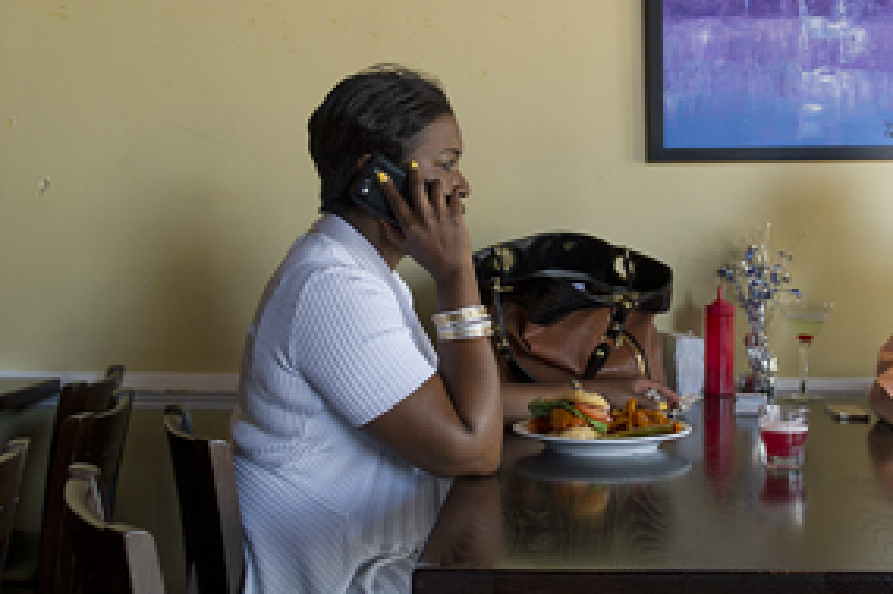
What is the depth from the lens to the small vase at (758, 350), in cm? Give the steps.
Edge pixels: (761, 302), (758, 392)
True span parallel to the image plane: about 20.0 cm
Span in the image = sqrt((761 - 758)^2 + (392 - 302)^2) = 90 px
Focal length: about 1190 px
Depth = focal length * true span / span in the image = 1190 * 20.0 / 90 = 264.4 cm
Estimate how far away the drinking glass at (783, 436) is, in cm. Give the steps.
Edge pixels: (783, 404), (783, 469)
True span parallel to the image plane: about 10.1 cm
Span in the image = 469 - 404 = 65 px
Depth = focal length * true span / span in the image = 1190 * 10.1 / 65 = 184.9 cm
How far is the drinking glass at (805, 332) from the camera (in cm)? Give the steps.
Edge pixels: (829, 302), (800, 398)
True span parallel to the image plane: about 22.3 cm
Span in the image = sqrt((829 - 800)^2 + (398 - 302)^2) = 100 px
Depth = focal length * true span / span in the image = 1190 * 22.3 / 100 = 265.4 cm
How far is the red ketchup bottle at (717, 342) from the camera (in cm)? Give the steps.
Edge pixels: (718, 287), (717, 397)
True span parallel to the image plane: about 24.7 cm
Span in the image = sqrt((718 - 717)^2 + (397 - 287)^2) = 110 px
Depth = focal length * true span / span in the image = 1190 * 24.7 / 110 = 267.2 cm
